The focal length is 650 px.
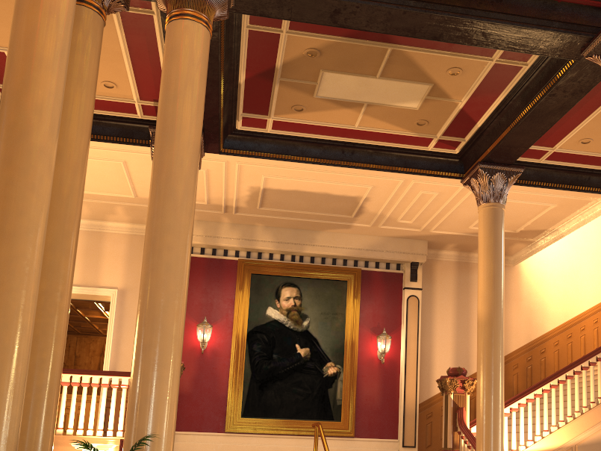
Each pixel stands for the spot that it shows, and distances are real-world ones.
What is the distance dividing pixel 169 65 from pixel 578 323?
1172cm

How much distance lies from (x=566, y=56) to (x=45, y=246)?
504 cm

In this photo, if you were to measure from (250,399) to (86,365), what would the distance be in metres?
7.12

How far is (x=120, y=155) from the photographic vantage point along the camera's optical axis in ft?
33.9

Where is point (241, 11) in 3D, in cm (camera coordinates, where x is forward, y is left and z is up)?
(623, 54, 188)

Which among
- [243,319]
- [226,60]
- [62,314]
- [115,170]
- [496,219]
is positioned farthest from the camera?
[243,319]

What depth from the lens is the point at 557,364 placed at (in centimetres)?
1356

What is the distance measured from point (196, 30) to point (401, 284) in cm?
900

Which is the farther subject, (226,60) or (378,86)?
(378,86)

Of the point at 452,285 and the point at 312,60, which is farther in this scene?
the point at 452,285

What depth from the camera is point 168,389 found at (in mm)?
4541

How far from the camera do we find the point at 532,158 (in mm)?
9346

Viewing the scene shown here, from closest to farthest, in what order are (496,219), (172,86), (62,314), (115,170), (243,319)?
1. (62,314)
2. (172,86)
3. (496,219)
4. (115,170)
5. (243,319)

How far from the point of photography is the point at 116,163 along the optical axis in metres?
10.6

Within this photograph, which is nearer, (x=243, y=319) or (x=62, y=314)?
(x=62, y=314)

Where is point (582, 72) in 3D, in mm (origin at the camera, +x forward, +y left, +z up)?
(6754, -2835, 1533)

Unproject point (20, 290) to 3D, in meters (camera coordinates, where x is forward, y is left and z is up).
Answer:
(3.84, 1.62, -0.39)

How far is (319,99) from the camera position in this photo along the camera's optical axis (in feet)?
26.9

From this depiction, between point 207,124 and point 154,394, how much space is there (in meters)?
4.49

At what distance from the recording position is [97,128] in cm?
892

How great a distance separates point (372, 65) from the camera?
24.4 ft

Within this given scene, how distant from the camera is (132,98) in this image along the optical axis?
844 centimetres

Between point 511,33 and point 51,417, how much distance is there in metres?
5.10
